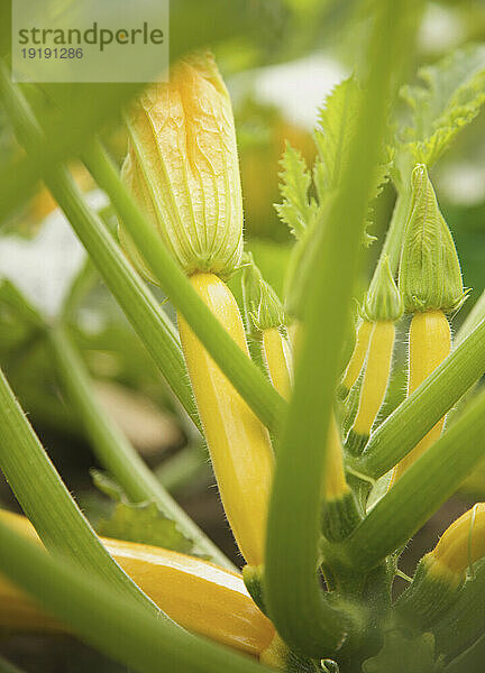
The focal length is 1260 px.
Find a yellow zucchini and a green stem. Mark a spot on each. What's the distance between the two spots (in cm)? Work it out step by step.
Yellow zucchini: pixel (230, 425), depth ~ 49.7 cm
Green stem: pixel (188, 295), depth ~ 46.1 cm
Difference in the image plane ~ 5.3 cm
Depth difference = 49.7 - 46.1 = 3.6 cm
Total distance = sqrt(difference in the image plane**2 + depth difference**2) = sqrt(5.3**2 + 3.6**2) = 6.4 cm
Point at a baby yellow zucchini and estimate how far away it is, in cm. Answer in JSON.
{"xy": [209, 252], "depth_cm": 51.5}
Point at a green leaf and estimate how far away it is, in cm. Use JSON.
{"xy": [327, 162], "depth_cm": 51.3}
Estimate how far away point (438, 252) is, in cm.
51.2
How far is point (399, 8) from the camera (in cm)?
36.7
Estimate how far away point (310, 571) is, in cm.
44.3
